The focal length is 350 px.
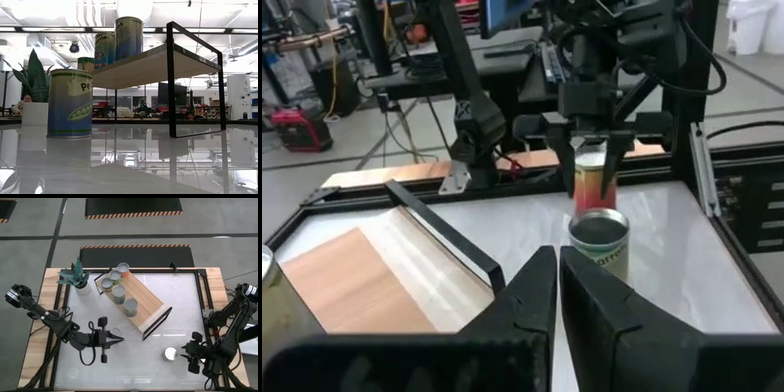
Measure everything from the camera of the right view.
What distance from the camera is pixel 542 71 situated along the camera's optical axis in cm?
103.8

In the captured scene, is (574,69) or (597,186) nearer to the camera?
(574,69)

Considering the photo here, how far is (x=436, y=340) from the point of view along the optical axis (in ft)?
0.115

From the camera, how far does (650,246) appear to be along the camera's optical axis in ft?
1.610

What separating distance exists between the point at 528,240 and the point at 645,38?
1.026 ft

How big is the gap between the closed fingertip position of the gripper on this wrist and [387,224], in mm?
297

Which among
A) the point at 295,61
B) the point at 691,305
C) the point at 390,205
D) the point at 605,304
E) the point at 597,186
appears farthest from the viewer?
the point at 295,61

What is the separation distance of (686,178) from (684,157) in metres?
0.036

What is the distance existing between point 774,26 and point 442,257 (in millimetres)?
4438

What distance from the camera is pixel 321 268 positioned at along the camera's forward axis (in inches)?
12.61

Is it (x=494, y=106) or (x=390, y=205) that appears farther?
(x=390, y=205)

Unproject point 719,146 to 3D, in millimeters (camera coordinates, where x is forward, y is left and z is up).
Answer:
(651, -366, 92)

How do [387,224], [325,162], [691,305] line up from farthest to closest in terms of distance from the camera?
[325,162], [691,305], [387,224]

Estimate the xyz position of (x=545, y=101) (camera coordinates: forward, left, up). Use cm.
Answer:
(93.4, -5.9, 24.9)

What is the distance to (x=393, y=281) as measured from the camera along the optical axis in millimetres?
292

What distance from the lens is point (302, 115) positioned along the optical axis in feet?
10.333

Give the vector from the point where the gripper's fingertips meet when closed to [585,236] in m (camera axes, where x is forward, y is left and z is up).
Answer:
(0.269, -0.056, -0.023)

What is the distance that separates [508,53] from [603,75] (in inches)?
27.61

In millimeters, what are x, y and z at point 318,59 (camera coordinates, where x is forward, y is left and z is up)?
(4061, 2370, 1577)

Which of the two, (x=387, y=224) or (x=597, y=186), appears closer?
(x=387, y=224)

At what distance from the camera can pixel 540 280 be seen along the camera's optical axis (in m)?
0.079

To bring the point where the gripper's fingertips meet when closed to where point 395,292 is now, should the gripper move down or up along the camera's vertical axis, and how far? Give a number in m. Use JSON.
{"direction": "down", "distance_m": 0.057}

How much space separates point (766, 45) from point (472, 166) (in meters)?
4.245

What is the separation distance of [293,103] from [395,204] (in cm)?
382.5

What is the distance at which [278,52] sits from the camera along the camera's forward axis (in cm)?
366.8

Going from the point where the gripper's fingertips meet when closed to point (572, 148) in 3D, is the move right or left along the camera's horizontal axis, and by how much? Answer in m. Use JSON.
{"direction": "right", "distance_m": 0.049}

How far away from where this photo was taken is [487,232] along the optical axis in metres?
0.571
